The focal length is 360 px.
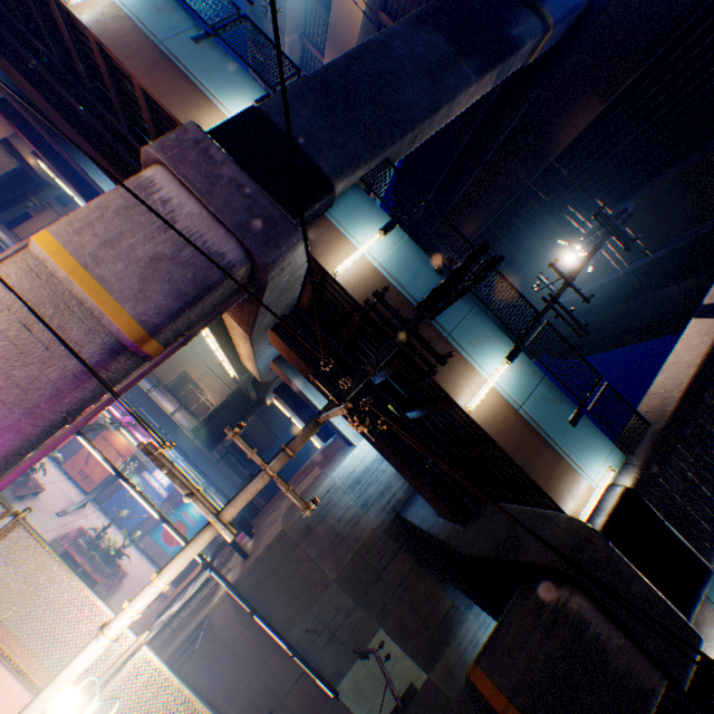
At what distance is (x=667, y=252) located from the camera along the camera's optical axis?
663 inches

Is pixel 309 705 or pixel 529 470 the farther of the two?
pixel 309 705

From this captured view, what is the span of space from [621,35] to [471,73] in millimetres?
7303

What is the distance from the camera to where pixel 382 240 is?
32.7 feet

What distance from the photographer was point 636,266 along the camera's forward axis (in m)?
18.4

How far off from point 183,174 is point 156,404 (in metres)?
22.8

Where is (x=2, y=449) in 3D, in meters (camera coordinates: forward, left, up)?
(6.71, 6.66, -1.73)

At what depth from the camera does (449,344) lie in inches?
384

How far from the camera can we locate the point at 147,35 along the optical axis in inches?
386

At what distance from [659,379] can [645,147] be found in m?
11.9

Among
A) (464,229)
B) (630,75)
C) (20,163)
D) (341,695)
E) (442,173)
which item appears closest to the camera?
(630,75)

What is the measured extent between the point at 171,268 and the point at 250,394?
2427 cm

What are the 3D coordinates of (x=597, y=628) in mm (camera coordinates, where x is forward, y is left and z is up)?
(8172, -5503, -6218)

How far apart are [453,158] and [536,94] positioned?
5.09m

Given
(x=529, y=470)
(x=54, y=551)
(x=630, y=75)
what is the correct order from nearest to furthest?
1. (x=54, y=551)
2. (x=529, y=470)
3. (x=630, y=75)

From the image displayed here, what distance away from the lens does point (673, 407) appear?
33.8 ft

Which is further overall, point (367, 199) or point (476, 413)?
point (367, 199)

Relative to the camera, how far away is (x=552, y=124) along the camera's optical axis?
16.9 metres

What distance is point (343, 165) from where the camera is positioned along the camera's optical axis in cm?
946

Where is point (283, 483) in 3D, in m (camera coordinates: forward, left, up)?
(5.45, 1.12, -1.93)

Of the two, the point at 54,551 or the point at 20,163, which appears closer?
the point at 54,551

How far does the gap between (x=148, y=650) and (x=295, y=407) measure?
914 inches

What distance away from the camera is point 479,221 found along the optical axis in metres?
23.8
